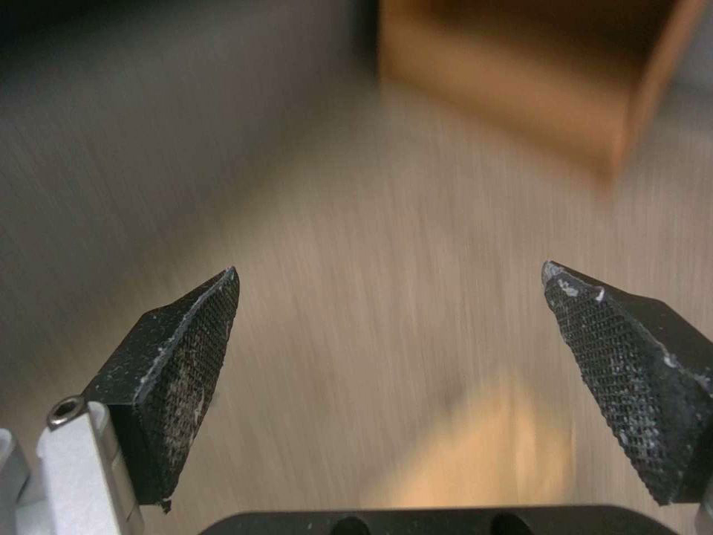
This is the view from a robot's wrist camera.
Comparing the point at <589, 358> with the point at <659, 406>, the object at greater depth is the point at <589, 358>.
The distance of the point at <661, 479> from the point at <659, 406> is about 12 millimetres.
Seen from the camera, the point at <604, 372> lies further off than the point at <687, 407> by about 21 millimetres.
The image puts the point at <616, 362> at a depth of 87 millimetres.
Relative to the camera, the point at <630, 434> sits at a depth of 84 millimetres.
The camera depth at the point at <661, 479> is 76 millimetres.
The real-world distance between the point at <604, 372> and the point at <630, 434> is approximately 12 millimetres.
